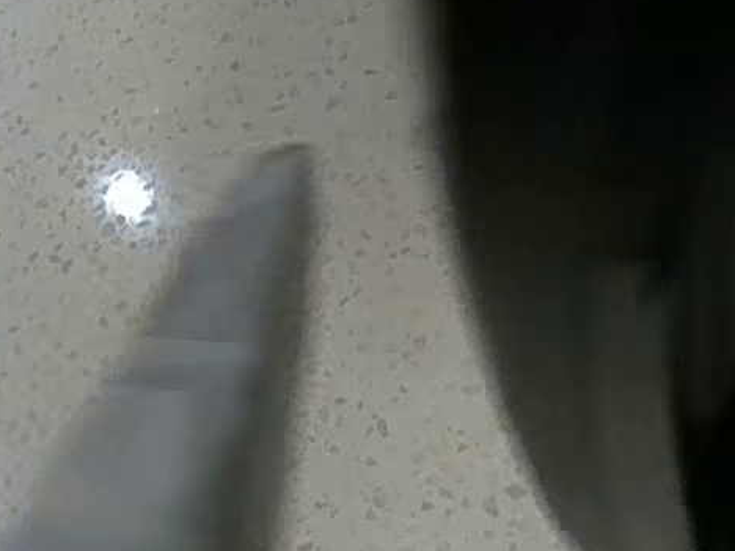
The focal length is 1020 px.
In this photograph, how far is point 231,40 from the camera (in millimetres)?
333

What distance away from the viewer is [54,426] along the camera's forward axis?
0.281 meters

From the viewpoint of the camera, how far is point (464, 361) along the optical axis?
10.09 inches

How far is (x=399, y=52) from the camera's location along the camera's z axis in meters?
0.313

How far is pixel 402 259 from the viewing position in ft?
0.903

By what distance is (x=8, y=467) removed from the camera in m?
0.279

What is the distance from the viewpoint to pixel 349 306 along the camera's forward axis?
0.273 m

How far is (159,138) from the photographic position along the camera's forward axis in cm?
32.1

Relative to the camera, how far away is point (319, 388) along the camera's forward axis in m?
0.265

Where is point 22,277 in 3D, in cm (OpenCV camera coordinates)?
(-10.1, 0.0, 30.9)

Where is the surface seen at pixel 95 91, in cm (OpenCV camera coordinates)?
(-8.8, -6.1, 33.9)

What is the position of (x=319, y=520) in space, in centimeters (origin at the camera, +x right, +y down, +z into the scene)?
(-1.1, 5.8, 24.8)

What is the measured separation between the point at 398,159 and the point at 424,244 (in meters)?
0.030
